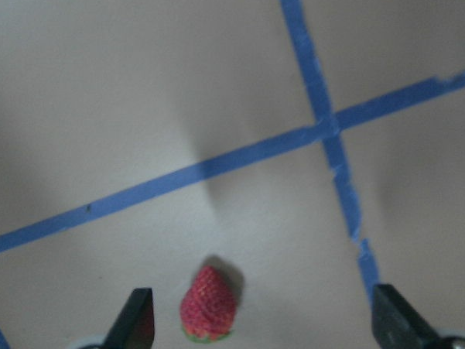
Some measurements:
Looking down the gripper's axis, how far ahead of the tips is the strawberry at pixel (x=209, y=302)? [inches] 2 in.
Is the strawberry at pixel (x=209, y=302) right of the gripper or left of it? Left.
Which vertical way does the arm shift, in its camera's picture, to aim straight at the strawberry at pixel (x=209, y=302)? Down.
